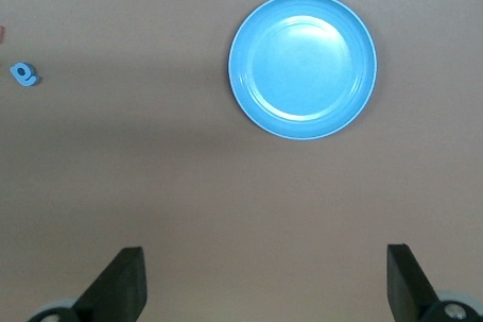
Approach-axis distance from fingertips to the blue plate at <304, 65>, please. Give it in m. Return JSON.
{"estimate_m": 0.415}
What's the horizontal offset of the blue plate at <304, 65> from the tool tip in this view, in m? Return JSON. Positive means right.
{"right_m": 0.028}
